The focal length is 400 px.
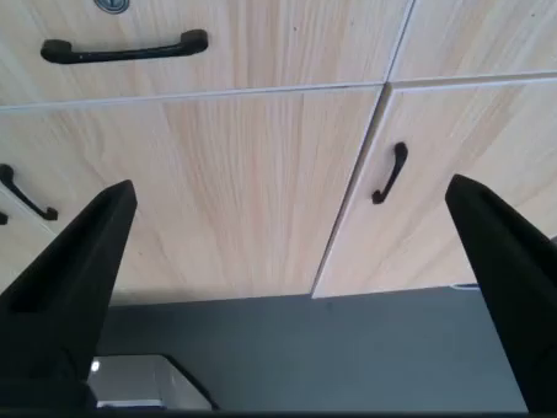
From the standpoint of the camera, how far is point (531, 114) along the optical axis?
478 mm

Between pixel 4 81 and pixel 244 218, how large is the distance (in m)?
0.375

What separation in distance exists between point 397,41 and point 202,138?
0.710 ft

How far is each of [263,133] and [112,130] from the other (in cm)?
15.8

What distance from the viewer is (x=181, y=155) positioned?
46.1 cm

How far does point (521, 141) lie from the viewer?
52.9cm

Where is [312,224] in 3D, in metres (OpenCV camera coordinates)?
(0.058, 0.026, 0.684)

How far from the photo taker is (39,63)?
31.7 cm

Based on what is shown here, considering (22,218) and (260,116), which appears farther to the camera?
(22,218)

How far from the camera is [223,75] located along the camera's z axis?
14.00 inches

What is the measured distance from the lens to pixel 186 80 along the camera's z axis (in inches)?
14.02

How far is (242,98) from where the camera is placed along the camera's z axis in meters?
0.388

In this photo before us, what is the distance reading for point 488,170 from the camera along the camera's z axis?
58.9 centimetres

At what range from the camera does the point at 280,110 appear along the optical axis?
41.0 centimetres

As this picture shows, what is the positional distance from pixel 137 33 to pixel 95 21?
0.098 feet

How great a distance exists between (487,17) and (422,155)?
0.209m

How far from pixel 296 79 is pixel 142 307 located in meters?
0.871

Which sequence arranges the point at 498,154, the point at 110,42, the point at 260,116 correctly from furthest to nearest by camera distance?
the point at 498,154
the point at 260,116
the point at 110,42

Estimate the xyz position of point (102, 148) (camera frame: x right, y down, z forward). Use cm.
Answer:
(-19.0, -6.6, 42.8)

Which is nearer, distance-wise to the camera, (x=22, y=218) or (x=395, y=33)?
(x=395, y=33)

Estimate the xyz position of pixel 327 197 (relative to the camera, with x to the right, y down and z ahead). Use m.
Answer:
(0.072, -0.017, 0.596)

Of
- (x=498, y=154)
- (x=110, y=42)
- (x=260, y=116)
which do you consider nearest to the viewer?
(x=110, y=42)

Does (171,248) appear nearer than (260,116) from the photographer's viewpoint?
No
